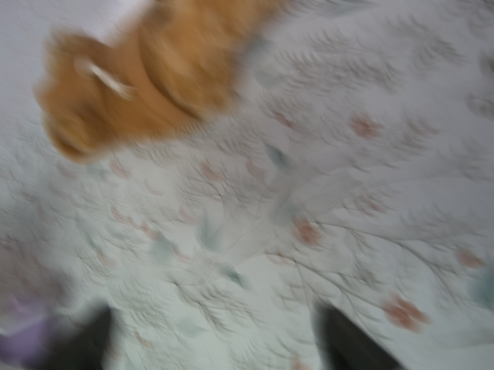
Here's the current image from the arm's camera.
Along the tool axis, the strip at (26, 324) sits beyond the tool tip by eleven centimetres.
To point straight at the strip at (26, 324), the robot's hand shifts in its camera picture down.
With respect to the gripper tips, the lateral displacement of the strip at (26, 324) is twenty-three centimetres left.
